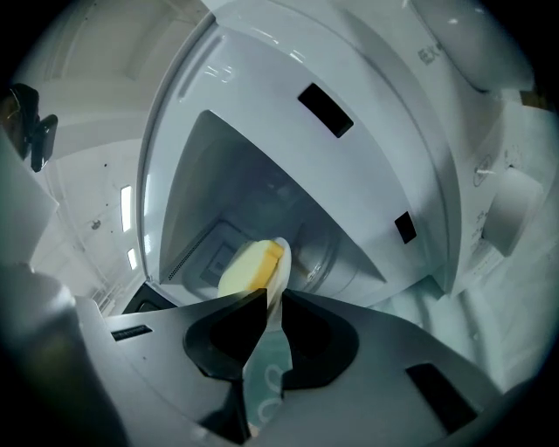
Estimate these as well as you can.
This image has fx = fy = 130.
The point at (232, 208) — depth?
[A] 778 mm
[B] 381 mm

[B] 381 mm

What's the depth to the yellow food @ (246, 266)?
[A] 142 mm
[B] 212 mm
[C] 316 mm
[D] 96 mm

[A] 142 mm

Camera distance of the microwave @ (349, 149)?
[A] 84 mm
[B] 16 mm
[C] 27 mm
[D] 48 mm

[D] 48 mm

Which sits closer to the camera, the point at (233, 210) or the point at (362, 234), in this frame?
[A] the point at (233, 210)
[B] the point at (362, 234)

[B] the point at (362, 234)

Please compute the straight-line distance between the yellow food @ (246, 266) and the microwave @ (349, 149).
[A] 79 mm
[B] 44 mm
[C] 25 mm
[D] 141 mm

[D] 141 mm

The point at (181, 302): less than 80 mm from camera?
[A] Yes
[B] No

[B] No

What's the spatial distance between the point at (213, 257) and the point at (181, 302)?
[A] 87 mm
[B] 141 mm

[B] 141 mm

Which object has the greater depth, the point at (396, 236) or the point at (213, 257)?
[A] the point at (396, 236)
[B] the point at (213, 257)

[B] the point at (213, 257)

